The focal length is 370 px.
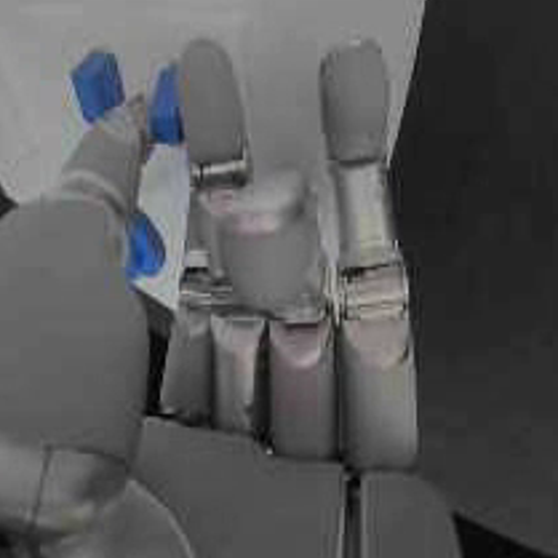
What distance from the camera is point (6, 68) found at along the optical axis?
163 mm

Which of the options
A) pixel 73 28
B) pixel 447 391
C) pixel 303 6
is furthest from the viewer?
pixel 447 391

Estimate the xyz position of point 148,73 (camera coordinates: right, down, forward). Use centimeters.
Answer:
(-4.8, -6.3, 12.3)

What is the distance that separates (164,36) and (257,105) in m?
0.039

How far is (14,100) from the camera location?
183mm

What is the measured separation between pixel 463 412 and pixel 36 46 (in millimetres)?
302

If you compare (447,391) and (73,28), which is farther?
(447,391)

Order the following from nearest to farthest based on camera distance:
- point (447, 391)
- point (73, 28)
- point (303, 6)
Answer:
point (303, 6) < point (73, 28) < point (447, 391)

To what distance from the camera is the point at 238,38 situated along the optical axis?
0.107 metres

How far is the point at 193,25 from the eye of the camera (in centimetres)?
10.5

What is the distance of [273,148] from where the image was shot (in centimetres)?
13.8

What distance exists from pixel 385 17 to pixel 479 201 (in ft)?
0.211

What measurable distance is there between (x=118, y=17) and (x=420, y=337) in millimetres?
185

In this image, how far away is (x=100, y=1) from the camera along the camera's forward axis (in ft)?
0.364

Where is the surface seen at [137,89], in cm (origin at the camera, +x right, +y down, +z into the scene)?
(-5.5, -6.2, 13.0)

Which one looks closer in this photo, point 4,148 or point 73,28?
point 73,28

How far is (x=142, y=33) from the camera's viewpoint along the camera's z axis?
4.38 inches

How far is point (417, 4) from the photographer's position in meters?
0.088

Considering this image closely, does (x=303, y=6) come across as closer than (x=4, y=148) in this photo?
Yes

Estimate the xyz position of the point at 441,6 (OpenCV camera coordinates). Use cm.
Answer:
(5.0, -5.7, 8.9)

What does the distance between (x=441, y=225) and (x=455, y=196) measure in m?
0.013

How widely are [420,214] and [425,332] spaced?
64 mm

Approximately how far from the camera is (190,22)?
0.342ft
